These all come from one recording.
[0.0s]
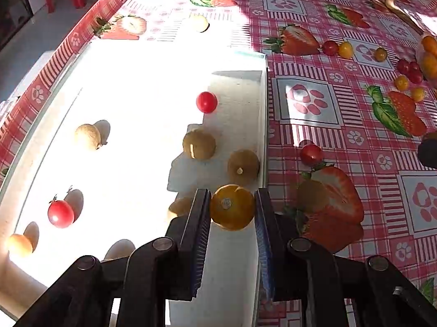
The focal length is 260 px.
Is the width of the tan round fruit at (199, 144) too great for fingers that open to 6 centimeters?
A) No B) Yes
A
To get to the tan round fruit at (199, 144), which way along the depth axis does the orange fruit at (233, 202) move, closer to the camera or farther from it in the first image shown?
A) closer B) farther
B
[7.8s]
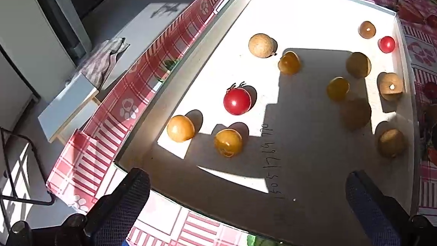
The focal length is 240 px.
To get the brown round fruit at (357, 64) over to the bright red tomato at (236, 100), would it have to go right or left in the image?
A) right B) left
B
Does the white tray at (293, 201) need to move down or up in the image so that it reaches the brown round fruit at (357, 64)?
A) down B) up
B
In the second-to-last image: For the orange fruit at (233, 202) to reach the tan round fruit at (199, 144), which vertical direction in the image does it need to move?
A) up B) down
A
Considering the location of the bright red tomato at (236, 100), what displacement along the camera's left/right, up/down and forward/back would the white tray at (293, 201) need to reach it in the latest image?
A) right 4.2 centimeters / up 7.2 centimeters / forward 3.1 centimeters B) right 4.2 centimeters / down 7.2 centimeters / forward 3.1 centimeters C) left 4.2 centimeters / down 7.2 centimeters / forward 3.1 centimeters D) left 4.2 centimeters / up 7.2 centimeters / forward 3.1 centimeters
D
